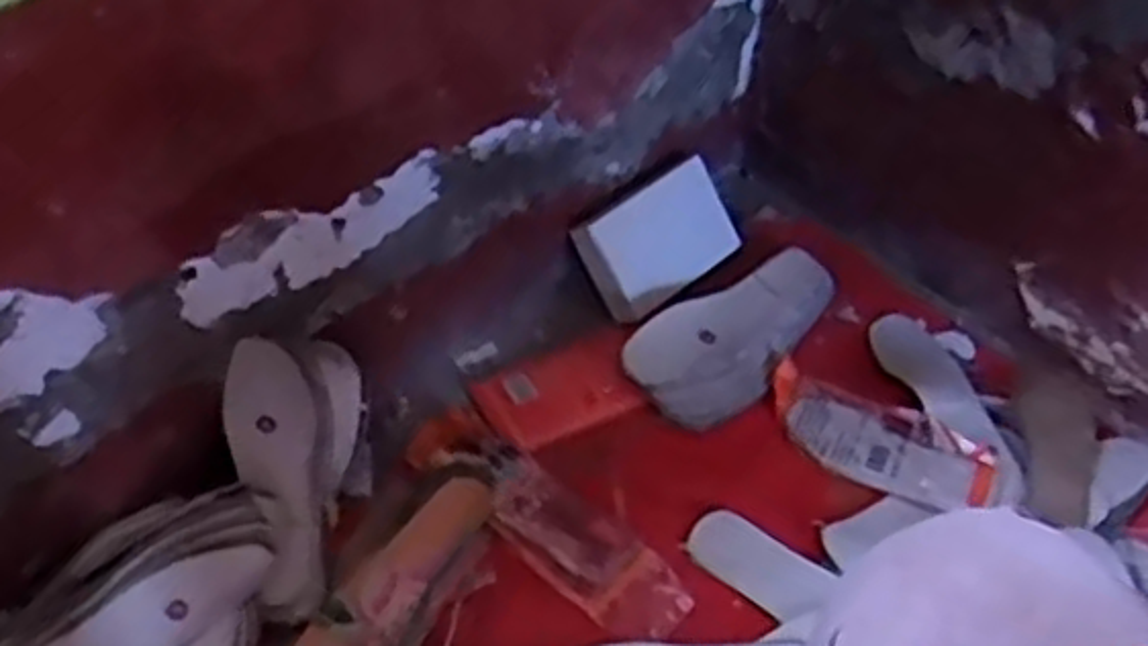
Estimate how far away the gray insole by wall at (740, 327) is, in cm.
110.7
